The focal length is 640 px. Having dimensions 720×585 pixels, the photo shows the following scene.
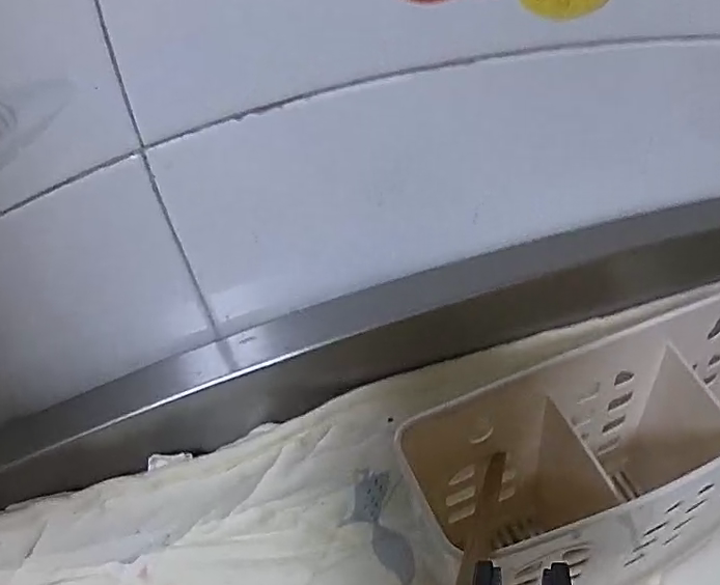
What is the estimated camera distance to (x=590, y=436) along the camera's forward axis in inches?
11.07

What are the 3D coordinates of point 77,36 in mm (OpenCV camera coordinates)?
(-104, -93, 200)

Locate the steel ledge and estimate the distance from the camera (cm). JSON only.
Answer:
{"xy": [308, 333], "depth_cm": 30.6}

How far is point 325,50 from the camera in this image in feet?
0.77

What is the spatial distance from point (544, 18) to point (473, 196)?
9.3 centimetres

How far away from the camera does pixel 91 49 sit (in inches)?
8.06

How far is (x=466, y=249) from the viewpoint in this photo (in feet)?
1.06

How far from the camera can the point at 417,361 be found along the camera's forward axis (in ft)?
1.07

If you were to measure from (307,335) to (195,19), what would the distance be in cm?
15.6

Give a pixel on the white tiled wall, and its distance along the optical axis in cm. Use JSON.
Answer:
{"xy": [412, 115], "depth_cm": 26.3}

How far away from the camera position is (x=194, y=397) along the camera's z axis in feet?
0.97

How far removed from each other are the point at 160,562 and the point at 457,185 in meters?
0.26

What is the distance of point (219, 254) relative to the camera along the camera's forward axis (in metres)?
0.28

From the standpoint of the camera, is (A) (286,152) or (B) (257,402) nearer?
(A) (286,152)

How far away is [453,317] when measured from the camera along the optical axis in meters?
0.32

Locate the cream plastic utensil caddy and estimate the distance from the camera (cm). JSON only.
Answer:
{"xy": [609, 426], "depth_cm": 28.2}

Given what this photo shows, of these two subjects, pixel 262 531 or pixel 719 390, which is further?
pixel 262 531

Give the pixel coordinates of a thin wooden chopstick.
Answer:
(481, 514)

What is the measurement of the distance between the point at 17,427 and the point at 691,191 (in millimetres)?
394

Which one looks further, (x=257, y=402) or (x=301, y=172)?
(x=257, y=402)

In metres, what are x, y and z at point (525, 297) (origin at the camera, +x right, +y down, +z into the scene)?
(0.084, 0.002, 0.321)
